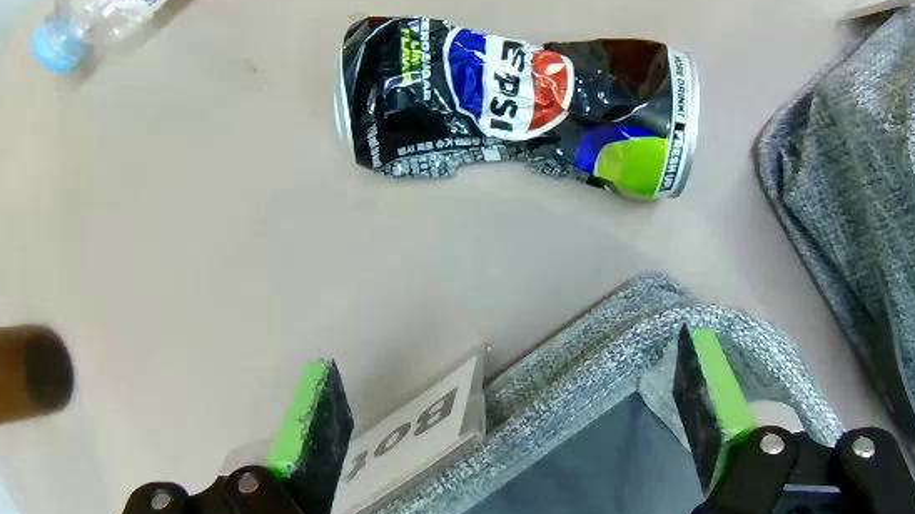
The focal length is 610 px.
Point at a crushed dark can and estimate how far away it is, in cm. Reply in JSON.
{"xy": [436, 95], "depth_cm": 21.1}
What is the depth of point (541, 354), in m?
0.209
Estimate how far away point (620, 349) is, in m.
0.152
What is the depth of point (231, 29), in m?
0.289
